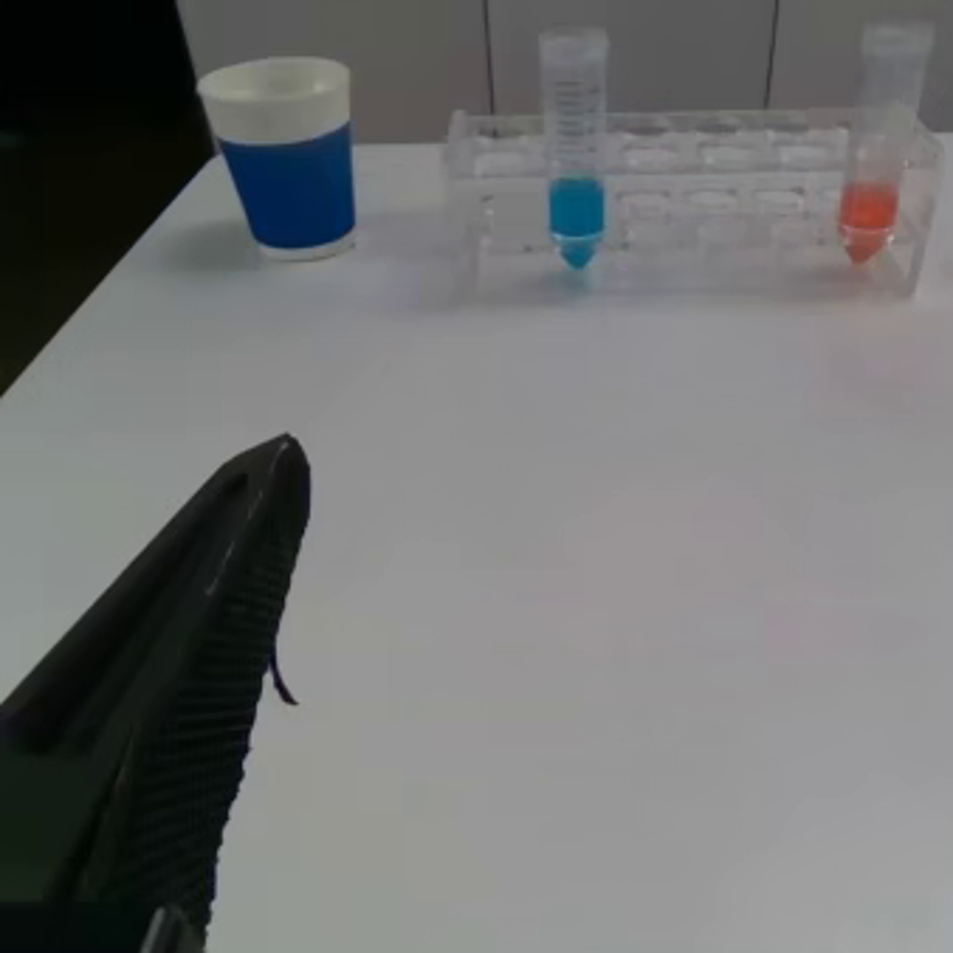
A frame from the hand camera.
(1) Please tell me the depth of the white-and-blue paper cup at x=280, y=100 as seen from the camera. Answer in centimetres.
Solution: 45.0 centimetres, roughly.
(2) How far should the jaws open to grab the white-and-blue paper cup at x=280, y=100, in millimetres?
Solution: That'd be about 64 millimetres.
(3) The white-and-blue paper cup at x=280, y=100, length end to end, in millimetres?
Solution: around 106 millimetres
